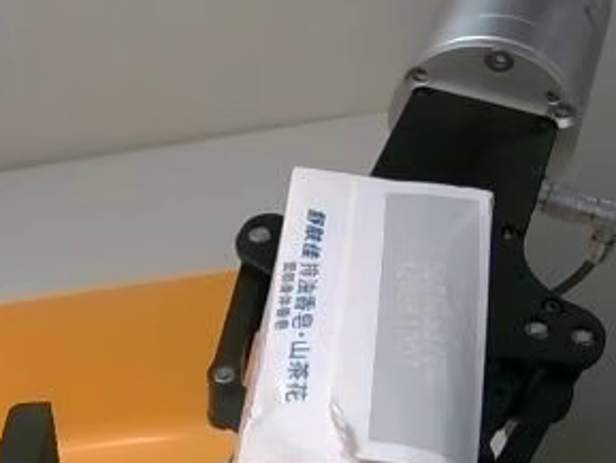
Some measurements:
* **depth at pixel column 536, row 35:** 25.4 cm
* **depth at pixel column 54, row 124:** 84.9 cm
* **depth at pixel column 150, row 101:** 84.4 cm
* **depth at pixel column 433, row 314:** 14.0 cm
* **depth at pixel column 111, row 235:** 74.6 cm
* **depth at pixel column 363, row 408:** 12.7 cm
